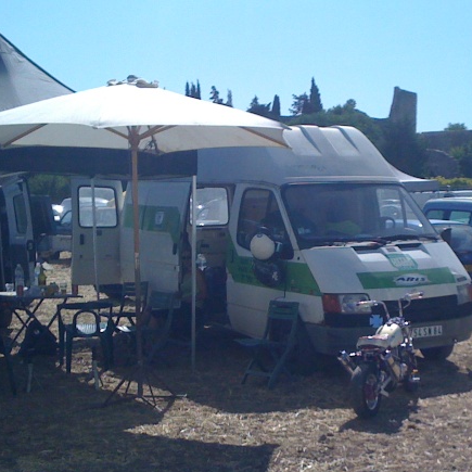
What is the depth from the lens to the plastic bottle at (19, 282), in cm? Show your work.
Opposite edges: (19, 264), (18, 296)
Real size across the line of sight ≈ 33.6 cm
Apparent size = sqrt((19 - 18)^2 + (296 - 264)^2) = 32 px
Focal length ≈ 820 px
Depth = focal length * real size / apparent size = 820 * 33.6 / 32 = 861.0 cm
